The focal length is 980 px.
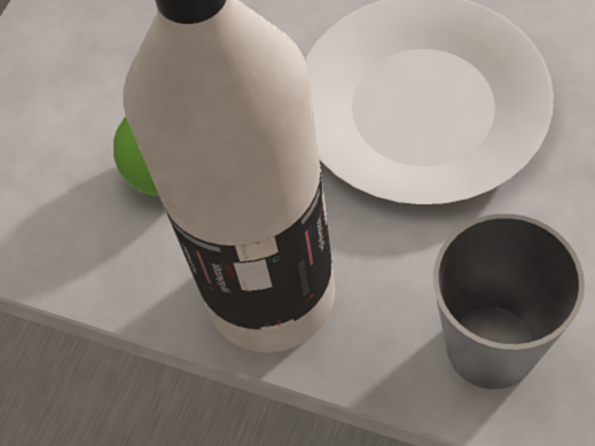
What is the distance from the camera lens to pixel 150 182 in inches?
26.33

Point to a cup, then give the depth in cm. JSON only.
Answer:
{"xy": [505, 296], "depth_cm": 62.7}

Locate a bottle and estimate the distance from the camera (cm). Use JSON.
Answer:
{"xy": [233, 155], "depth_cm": 43.7}

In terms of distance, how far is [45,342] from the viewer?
4.577 feet

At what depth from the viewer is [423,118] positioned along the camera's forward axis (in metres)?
0.716

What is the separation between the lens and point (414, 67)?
29.09 inches

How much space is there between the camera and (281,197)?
0.482 meters

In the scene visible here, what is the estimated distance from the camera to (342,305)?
0.655 m

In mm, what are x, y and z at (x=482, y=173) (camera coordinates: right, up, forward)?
(129, 34, 678)

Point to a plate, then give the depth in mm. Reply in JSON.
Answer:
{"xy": [428, 99], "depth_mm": 724}

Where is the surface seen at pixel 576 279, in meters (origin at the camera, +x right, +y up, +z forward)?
(0.157, -0.032, 0.542)

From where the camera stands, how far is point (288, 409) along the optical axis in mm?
1316

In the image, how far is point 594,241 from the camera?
2.169ft

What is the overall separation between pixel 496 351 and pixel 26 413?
966 mm
